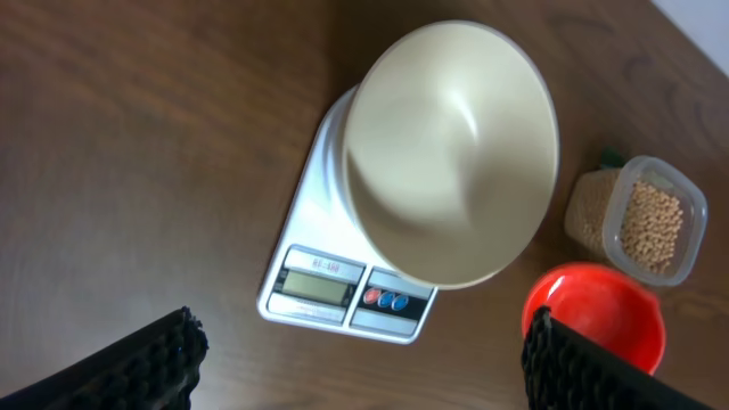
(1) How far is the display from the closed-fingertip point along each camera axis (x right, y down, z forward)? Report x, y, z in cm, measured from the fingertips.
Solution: (-3.6, 3.4, 20.1)
